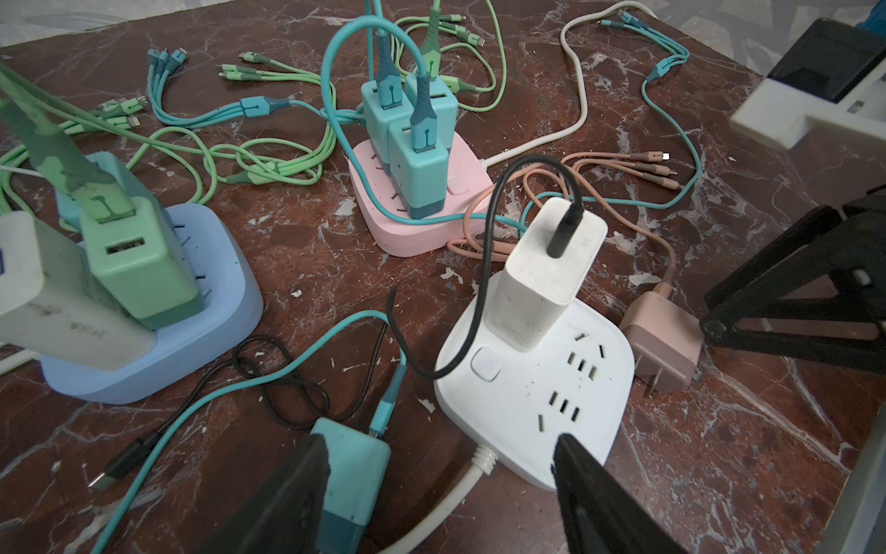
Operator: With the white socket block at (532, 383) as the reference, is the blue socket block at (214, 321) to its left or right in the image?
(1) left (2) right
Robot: (1) left
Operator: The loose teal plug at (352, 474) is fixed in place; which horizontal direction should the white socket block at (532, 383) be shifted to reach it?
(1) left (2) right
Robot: (1) left
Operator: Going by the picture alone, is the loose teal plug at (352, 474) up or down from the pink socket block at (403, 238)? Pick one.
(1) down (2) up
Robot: (1) down
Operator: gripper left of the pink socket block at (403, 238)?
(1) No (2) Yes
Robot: (1) No
